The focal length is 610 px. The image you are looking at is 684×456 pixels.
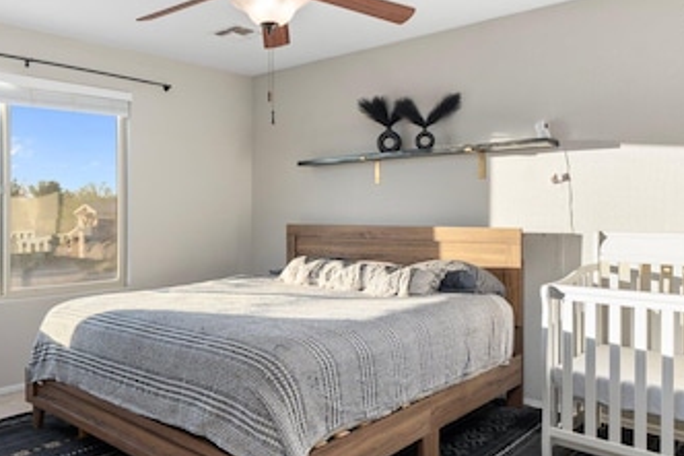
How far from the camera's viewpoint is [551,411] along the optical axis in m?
2.93

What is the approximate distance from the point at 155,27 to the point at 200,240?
1768mm

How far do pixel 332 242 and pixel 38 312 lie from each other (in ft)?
7.08

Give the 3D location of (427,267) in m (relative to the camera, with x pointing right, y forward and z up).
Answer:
(0.49, 3.75, -0.23)

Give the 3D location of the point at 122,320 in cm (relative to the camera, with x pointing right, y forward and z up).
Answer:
(-103, 272, -43)

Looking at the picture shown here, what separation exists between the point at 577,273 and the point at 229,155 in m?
3.02

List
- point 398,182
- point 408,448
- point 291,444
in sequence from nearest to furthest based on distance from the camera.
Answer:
point 291,444 < point 408,448 < point 398,182

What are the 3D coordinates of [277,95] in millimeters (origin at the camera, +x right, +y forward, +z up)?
(-574, 5128, 1127)

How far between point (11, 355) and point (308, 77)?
9.92 ft

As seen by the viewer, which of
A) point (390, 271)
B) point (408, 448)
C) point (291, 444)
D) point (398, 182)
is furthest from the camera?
point (398, 182)

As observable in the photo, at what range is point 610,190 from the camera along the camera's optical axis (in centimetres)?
361

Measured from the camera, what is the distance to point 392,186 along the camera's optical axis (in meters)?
4.46

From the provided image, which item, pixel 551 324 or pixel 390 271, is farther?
pixel 390 271

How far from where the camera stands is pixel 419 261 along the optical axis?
4.18 metres

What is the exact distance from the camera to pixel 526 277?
12.9ft

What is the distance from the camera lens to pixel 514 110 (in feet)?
12.8

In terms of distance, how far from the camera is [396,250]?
430cm

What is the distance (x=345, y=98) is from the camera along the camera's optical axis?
468cm

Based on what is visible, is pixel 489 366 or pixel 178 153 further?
pixel 178 153

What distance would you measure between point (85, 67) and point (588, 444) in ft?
12.3

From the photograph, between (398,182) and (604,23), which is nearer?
(604,23)

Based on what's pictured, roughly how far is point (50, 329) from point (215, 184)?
2.24 m

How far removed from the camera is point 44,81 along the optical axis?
3807 mm
